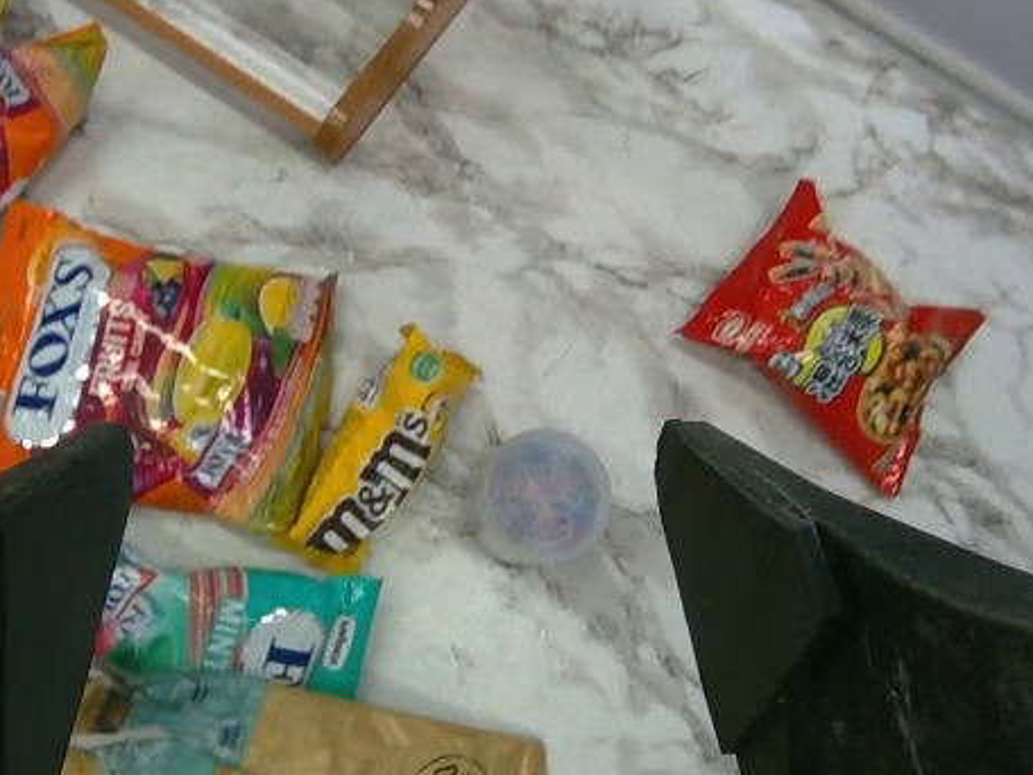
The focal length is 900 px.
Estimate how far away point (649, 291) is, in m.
0.489
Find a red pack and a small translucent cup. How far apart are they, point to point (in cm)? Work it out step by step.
Red pack: pixel (830, 322), depth ≈ 45.1 cm
Small translucent cup: pixel (544, 492), depth ≈ 40.4 cm
Difference in the image plane ≈ 17.0 cm
Depth difference = 45.1 - 40.4 = 4.7 cm
Straight-line distance = √(difference in the image plane² + depth difference²) = √(17.0² + 4.7²) = 17.6 cm
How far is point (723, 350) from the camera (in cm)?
48.5
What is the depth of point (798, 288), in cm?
45.9
